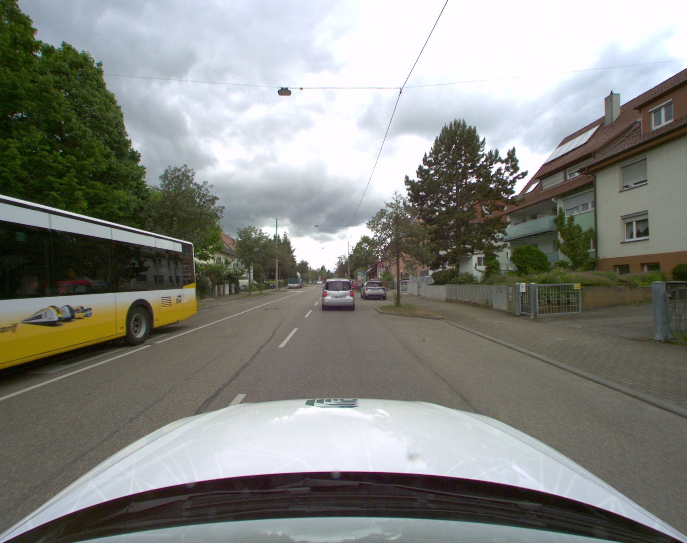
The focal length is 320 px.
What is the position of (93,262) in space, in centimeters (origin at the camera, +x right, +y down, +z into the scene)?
(-675, -23, 826)

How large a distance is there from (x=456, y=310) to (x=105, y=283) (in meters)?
12.9

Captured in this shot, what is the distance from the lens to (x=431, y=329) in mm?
9991

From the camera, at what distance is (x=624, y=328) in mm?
8990

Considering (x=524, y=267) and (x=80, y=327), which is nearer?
(x=80, y=327)

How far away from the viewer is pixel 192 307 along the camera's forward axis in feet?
34.4

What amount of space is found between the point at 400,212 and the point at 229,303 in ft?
45.7

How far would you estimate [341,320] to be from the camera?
39.3ft

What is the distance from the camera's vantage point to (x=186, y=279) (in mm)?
10147

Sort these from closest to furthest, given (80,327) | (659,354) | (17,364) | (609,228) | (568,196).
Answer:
(17,364) < (80,327) < (659,354) < (609,228) < (568,196)

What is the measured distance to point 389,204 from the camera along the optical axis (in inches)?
596

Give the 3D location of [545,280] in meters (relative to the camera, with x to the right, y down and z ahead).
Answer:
(8.08, 0.37, 13.35)

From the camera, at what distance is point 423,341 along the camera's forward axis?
318 inches

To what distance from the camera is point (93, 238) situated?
6.25 meters

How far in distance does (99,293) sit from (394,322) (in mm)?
8762

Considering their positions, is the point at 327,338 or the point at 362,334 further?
the point at 362,334

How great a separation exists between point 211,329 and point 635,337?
11315 mm

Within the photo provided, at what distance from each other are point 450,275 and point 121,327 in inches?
700

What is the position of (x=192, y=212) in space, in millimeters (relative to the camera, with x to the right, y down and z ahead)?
(-7109, -2742, 14713)

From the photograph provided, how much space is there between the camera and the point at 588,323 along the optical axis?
9.99 meters

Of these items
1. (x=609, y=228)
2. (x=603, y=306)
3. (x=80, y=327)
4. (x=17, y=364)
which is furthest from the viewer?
(x=609, y=228)

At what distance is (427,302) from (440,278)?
260 cm
